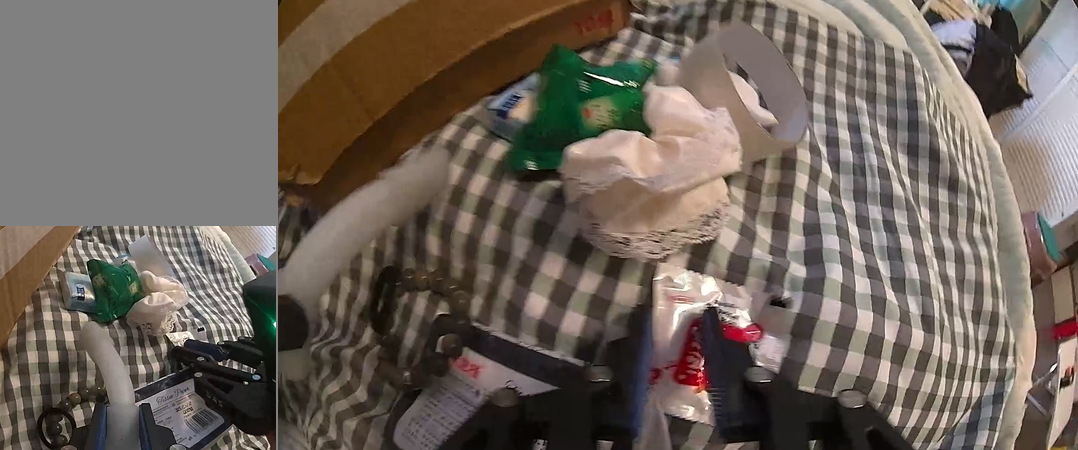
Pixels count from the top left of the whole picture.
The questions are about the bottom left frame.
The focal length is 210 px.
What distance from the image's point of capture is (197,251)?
0.38m

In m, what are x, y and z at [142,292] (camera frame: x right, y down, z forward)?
(0.006, -0.051, 0.238)

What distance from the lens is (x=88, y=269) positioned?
0.703 feet

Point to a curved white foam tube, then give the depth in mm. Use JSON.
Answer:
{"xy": [110, 367], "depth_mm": 127}

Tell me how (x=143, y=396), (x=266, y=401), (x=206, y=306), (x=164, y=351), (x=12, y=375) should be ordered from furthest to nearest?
(x=206, y=306)
(x=164, y=351)
(x=143, y=396)
(x=12, y=375)
(x=266, y=401)

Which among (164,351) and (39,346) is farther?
(164,351)

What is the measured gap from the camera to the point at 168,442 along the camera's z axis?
0.08 metres

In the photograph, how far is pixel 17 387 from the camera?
15.6 cm

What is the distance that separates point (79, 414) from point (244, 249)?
9.187 ft

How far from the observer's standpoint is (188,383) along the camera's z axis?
23.3cm

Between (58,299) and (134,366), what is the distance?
10.6cm

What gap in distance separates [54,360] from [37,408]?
4.6 cm

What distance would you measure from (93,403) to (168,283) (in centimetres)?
15.2

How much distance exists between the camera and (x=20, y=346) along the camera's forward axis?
16.7 cm

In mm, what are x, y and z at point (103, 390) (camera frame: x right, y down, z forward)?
(-34, 52, 205)

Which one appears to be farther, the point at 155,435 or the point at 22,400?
the point at 22,400

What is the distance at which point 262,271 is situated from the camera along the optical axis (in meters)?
1.34

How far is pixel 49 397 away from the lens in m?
0.18
